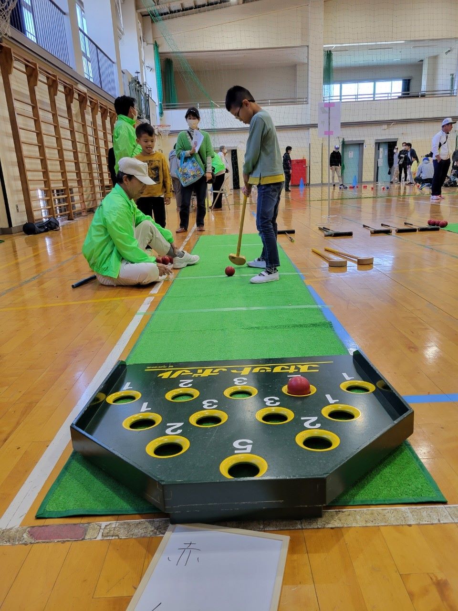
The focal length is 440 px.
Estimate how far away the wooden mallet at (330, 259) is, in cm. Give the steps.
Endpoints: (311, 251), (347, 264)
Physical span ≈ 36.4 cm
Span in pixels = √((347 − 311)² + (264 − 251)²) = 38 px
Distance = focal length × physical span / span in pixels = 440 × 36.4 / 38 = 421.5 cm
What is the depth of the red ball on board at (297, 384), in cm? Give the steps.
Endpoints: (286, 386), (310, 386)
Physical span ≈ 9.0 cm
Span in pixels = 310 − 286 = 24 px
Distance = focal length × physical span / span in pixels = 440 × 9.0 / 24 = 165.0 cm
